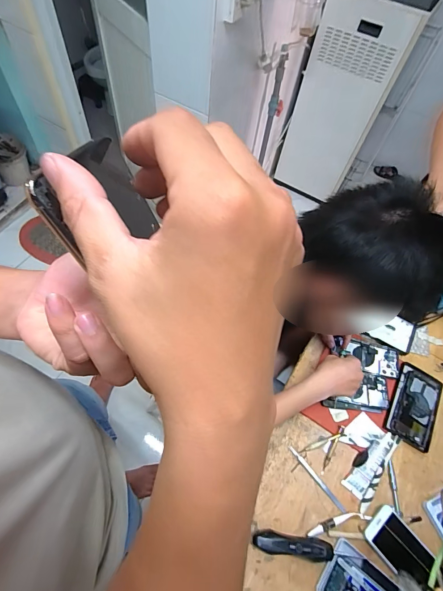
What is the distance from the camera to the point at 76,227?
13.4 centimetres

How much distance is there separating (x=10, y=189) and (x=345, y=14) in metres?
1.735

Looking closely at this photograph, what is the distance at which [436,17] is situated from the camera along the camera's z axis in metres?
1.415

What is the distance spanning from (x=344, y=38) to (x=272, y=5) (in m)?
0.318

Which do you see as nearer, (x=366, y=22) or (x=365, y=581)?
(x=365, y=581)

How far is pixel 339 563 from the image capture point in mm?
562

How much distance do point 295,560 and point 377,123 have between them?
2.065 meters

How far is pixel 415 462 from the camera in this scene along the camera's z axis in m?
0.667

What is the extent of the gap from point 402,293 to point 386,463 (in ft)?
1.311

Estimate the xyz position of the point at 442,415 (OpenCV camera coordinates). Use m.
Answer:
(0.479, 0.262, 0.717)

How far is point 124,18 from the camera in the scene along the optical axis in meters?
1.144

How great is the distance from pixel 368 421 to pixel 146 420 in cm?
89.0

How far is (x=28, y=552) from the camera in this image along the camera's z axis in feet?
0.805

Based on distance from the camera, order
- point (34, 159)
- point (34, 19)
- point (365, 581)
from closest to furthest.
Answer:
point (365, 581) → point (34, 19) → point (34, 159)

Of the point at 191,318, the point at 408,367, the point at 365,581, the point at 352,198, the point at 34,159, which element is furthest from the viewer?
the point at 34,159

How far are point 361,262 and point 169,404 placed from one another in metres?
0.412

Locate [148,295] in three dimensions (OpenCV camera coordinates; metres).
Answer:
(-0.027, 0.000, 0.118)

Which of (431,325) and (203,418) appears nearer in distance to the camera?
(203,418)

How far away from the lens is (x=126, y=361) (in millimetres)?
203

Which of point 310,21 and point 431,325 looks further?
point 310,21

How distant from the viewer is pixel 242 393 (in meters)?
0.125

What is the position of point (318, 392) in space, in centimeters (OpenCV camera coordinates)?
(19.3, 19.6, 65.4)

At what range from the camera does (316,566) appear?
1.853ft
